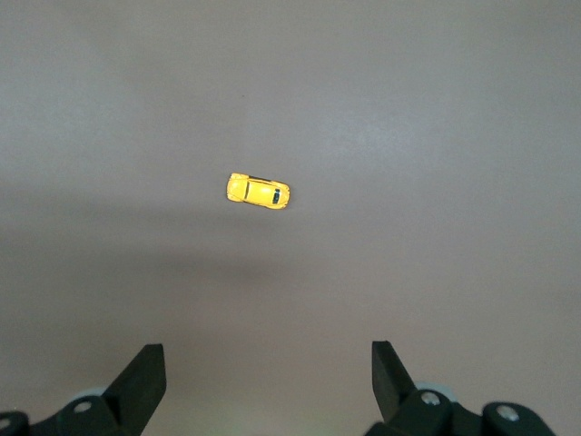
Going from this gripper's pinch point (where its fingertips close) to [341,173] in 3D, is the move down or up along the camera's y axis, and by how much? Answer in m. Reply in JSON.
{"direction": "up", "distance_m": 0.139}

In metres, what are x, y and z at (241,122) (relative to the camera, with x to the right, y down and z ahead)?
(-0.088, -0.168, 0.606)

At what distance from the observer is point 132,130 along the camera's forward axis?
0.614 metres

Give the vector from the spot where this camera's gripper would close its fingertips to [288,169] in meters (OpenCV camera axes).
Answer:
(0.003, -0.147, 0.453)

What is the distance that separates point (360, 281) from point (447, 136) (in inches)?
11.49

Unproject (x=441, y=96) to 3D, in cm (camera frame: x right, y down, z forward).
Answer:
(25.0, -20.6, 58.6)

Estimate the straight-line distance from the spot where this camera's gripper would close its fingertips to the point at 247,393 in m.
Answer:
0.586

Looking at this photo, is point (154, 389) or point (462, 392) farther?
point (462, 392)

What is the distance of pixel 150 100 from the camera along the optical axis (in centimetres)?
60.5

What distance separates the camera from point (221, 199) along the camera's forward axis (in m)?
0.628

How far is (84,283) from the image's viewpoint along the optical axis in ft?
2.147

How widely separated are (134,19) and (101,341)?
1.932ft

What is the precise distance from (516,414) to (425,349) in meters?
0.617

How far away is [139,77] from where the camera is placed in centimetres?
60.1

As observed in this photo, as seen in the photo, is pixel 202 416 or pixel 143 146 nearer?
pixel 143 146

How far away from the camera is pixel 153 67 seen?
59.8cm

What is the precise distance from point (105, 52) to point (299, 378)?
681 millimetres

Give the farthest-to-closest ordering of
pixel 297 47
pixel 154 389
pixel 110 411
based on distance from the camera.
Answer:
pixel 297 47 → pixel 154 389 → pixel 110 411

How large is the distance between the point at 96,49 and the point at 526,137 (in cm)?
74.9

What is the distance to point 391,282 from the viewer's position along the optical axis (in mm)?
636

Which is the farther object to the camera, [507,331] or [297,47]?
[507,331]

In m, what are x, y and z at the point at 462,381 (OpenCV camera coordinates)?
(0.321, 0.307, 0.658)

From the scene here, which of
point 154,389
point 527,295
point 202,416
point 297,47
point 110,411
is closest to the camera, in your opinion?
point 110,411

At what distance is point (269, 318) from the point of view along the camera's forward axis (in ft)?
2.144

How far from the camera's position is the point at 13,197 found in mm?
639

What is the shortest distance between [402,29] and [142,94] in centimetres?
45.3

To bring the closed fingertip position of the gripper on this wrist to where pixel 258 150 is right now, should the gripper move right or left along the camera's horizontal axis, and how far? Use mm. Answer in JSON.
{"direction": "left", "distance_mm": 49}
